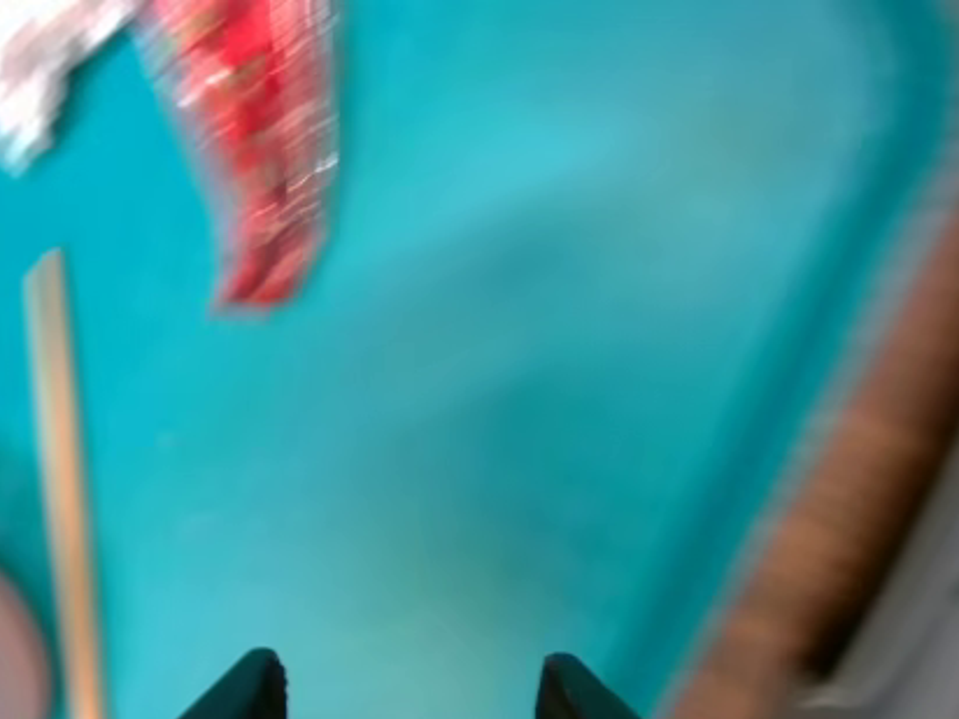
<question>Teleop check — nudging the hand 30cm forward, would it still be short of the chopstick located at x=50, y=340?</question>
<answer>No.</answer>
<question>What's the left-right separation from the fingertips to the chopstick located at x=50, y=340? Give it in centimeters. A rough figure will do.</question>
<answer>Roughly 12cm to the left for the chopstick located at x=50, y=340.</answer>
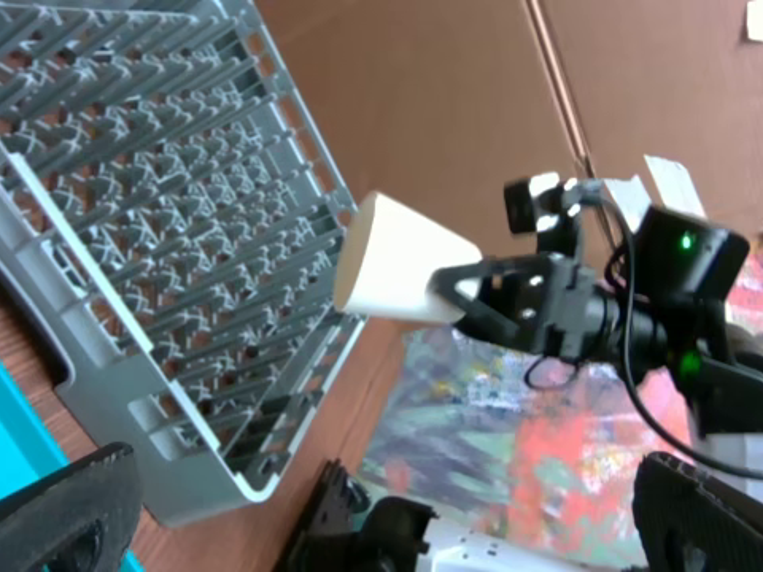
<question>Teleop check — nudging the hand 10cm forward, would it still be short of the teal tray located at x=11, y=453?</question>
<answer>Yes.</answer>
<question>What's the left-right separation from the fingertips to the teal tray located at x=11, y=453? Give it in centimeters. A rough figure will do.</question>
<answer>Roughly 27cm to the left for the teal tray located at x=11, y=453.</answer>
